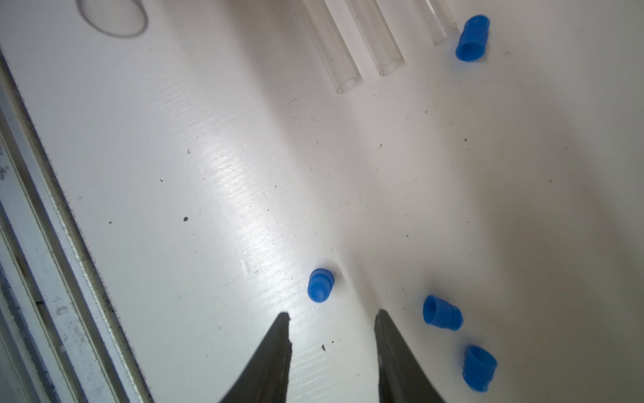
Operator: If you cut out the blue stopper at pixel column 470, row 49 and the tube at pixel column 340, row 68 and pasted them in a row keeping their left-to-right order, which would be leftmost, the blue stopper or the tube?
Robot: The tube.
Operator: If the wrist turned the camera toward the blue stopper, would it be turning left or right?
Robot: Right.
